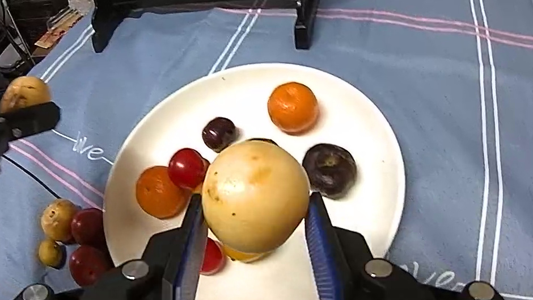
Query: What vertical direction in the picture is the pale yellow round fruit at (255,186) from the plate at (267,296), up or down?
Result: up
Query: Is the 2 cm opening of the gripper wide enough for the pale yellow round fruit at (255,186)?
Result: No.
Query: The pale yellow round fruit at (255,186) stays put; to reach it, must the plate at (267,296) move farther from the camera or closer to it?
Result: closer
